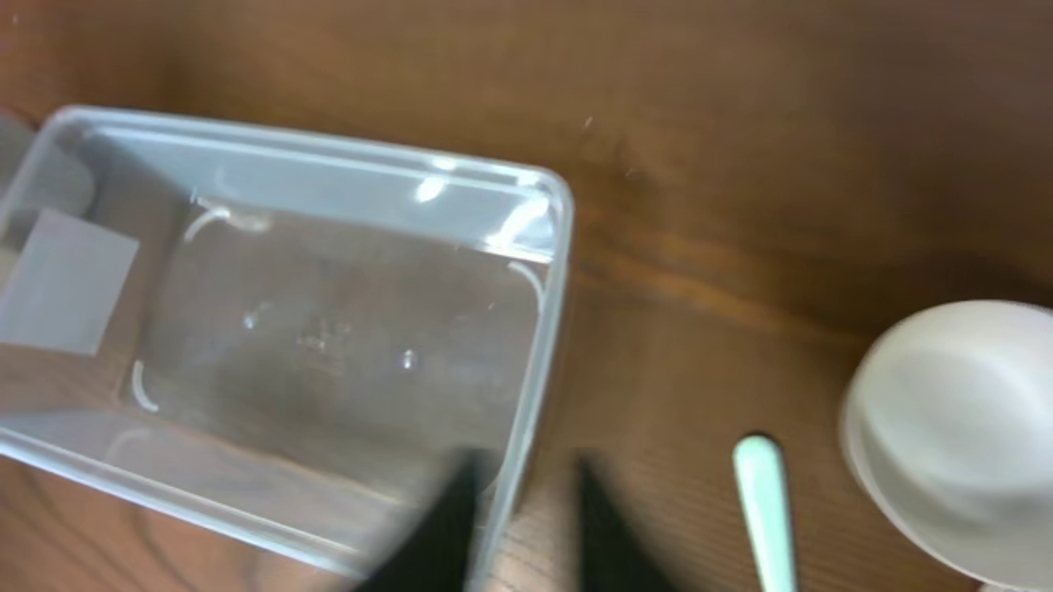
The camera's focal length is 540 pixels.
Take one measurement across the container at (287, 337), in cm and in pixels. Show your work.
Real size ≈ 19.3 cm
Edge pixels: (239, 538), (299, 131)
Apparent size = sqrt((299 - 239)^2 + (538 - 131)^2) = 411 px
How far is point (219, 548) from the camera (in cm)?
32.5
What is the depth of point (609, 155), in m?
0.34
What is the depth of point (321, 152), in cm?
27.8
